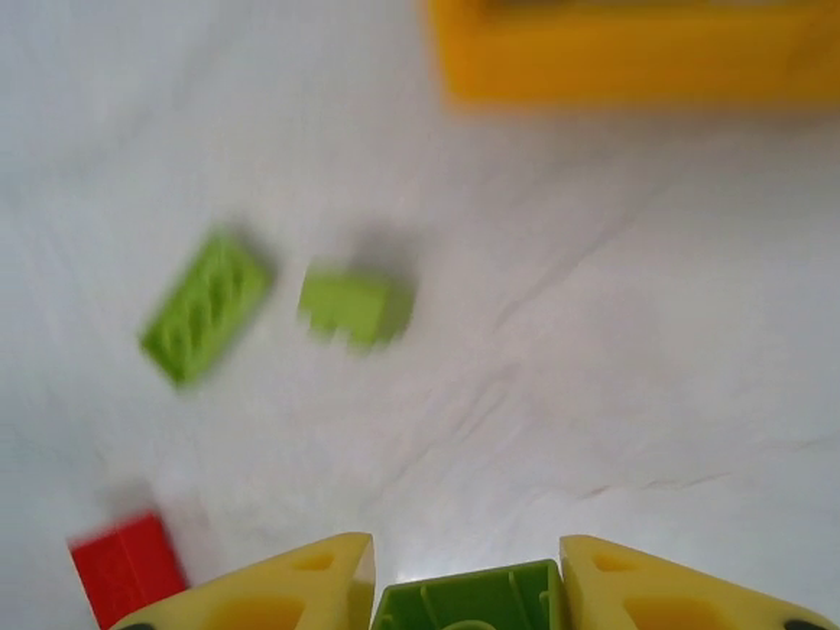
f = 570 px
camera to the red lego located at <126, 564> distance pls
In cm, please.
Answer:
24.6
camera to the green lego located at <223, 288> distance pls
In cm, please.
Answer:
23.6
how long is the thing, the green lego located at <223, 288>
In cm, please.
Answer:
6.5
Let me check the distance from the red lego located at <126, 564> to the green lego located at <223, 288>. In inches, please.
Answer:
5.1
